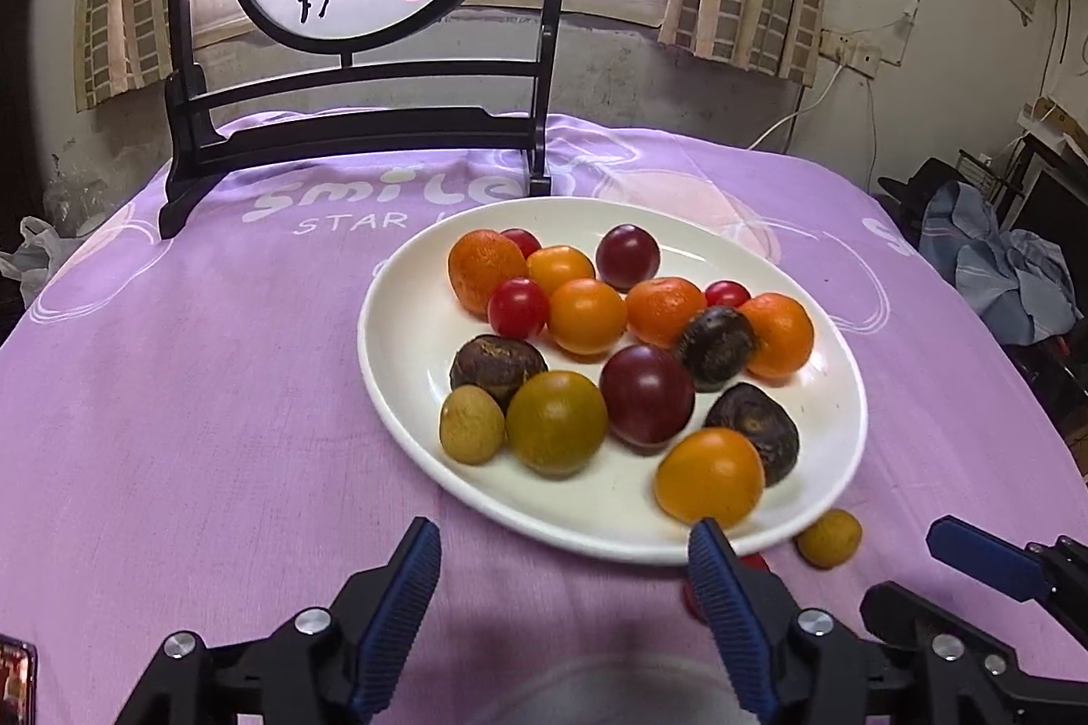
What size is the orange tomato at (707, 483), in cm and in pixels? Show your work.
True size ≈ 3.9 cm
Opposite edges: (681, 523), (742, 434)
Apparent size = √((742 - 681)² + (523 - 434)²) = 108 px
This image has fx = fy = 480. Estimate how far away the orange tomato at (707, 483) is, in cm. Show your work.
Distance from the camera = focal length × true size / apparent size = 480 × 3.9 / 108 = 17.3 cm
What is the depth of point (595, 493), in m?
0.189
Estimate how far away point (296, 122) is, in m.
0.333
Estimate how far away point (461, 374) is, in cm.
19.6
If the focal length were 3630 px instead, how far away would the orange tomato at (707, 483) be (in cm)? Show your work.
Distance from the camera = focal length × true size / apparent size = 3630 × 3.9 / 108 = 131.1 cm
